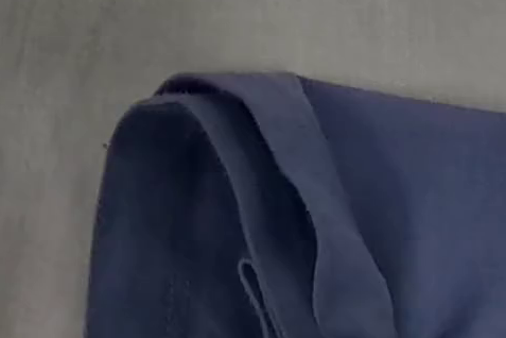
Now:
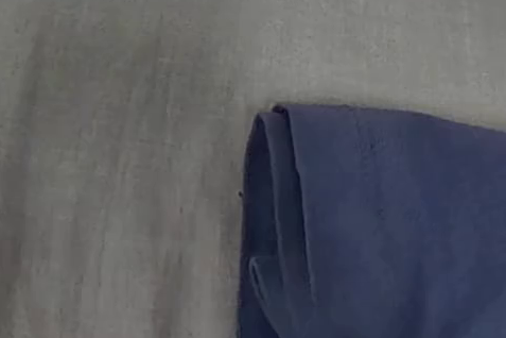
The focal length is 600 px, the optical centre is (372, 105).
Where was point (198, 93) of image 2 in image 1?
[62, 33]
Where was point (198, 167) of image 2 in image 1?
[52, 117]
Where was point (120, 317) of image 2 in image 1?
out of view
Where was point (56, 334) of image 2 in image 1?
out of view
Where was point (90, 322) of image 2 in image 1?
out of view
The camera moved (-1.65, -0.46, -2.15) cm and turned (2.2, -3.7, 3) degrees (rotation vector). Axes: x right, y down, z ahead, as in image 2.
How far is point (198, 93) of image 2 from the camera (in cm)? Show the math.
Match in image 1: (62, 33)
Lens distortion: too large to triangulate
Estimated depth ≈ 14.2 cm
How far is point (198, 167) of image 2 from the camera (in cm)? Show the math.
Match in image 1: (52, 117)
Lens distortion: too large to triangulate
Estimated depth ≈ 13.5 cm
